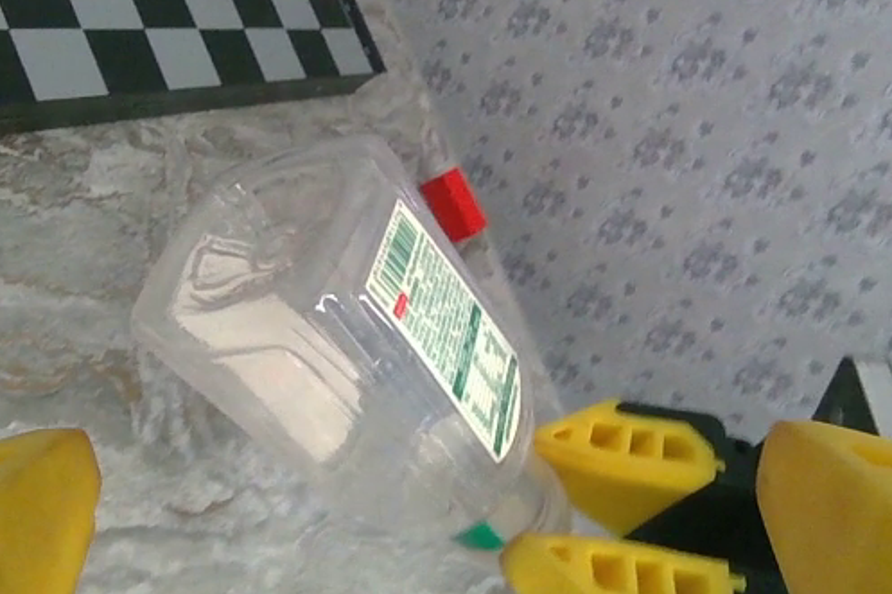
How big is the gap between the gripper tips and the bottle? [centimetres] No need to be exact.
6 centimeters
